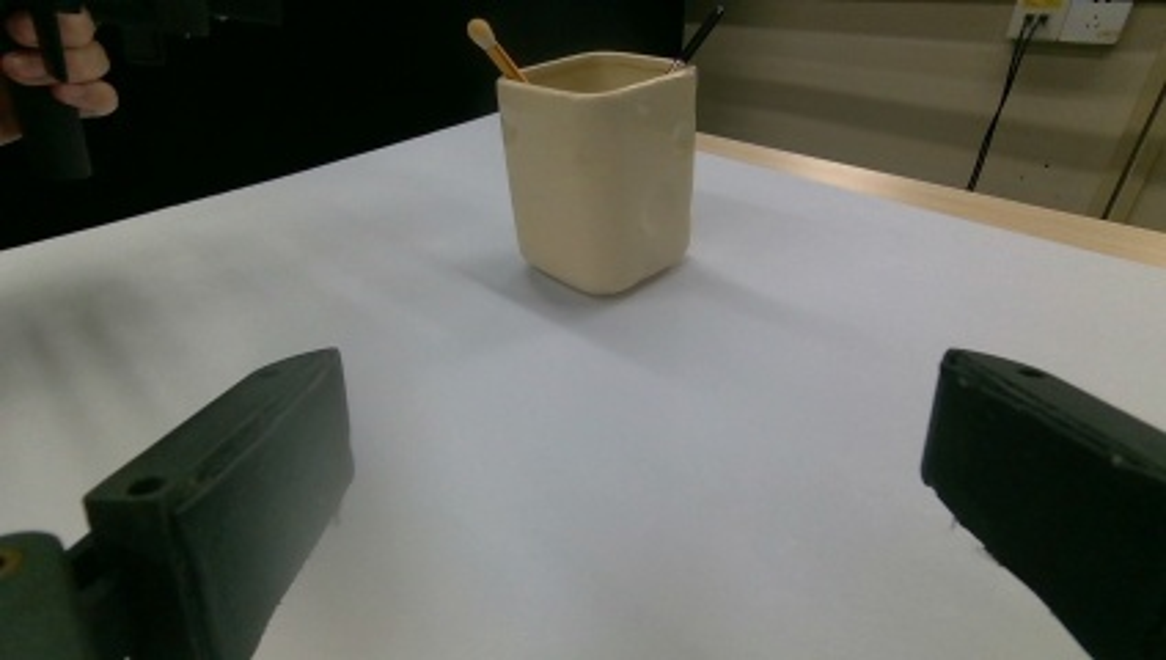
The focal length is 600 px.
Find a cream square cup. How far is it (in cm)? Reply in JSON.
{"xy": [600, 114], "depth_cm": 26.6}
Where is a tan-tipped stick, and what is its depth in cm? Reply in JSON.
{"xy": [479, 31], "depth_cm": 28.7}
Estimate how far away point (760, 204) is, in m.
0.412
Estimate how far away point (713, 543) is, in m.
0.199
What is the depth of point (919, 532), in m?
0.196
